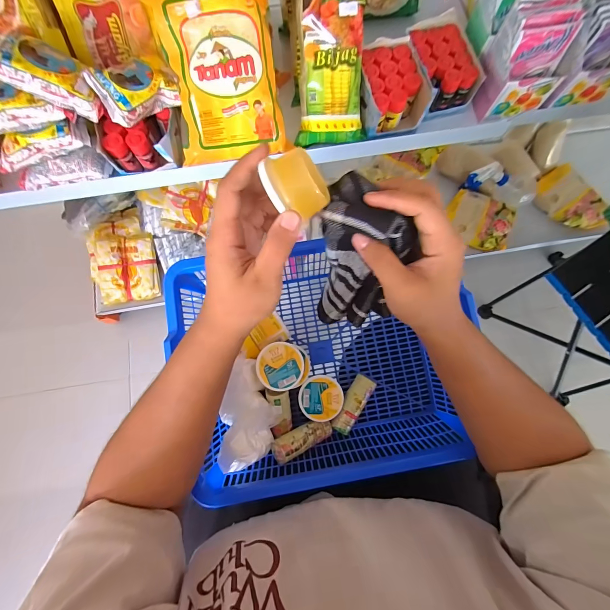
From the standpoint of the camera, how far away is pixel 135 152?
379mm

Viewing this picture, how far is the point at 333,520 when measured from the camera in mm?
281

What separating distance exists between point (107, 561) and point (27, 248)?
1579 mm

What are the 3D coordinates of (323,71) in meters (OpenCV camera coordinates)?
(0.023, -0.288, 0.371)

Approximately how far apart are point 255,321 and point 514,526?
264 millimetres

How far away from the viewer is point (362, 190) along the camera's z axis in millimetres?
233

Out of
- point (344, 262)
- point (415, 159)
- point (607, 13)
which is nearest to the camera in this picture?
point (344, 262)

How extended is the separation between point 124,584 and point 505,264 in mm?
1039

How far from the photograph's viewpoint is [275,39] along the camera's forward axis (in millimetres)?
484

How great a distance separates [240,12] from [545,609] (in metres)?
0.543

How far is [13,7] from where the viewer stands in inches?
12.82

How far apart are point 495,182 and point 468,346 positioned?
77.6 centimetres

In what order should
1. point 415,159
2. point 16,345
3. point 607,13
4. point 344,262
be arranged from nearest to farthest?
point 344,262 → point 607,13 → point 415,159 → point 16,345

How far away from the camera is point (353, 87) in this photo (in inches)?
14.94

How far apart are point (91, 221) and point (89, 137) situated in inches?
18.03

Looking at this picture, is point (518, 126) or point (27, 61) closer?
point (27, 61)

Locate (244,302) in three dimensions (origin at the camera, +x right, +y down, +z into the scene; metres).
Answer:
(-0.046, -0.002, 0.230)

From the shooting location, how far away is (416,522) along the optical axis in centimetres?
26.5

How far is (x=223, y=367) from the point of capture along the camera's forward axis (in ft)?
0.866

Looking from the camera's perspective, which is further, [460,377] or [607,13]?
[607,13]

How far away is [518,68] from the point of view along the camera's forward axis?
394 mm

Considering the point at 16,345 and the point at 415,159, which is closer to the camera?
the point at 415,159

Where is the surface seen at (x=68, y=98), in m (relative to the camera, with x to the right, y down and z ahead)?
(-0.261, -0.227, 0.332)
